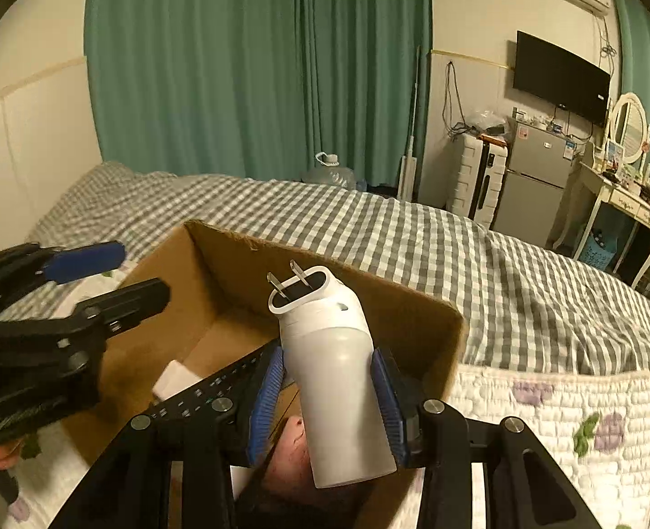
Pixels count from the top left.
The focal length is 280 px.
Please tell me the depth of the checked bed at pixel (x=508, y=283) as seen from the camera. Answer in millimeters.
The camera's distance to the checked bed at pixel (x=508, y=283) comes out to 262mm.
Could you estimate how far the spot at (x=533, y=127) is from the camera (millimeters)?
In camera coordinates, the spot at (x=533, y=127) has a depth of 1010mm.
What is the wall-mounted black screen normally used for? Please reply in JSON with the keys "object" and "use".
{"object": "television", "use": "watching shows and videos"}
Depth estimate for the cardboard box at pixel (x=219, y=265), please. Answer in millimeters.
The range from the camera to the cardboard box at pixel (x=219, y=265) is 222mm.
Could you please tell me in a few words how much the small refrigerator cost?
Can't tell from the photo.
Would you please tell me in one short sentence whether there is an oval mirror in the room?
Yes, there is an oval mirror on the right side of the room.
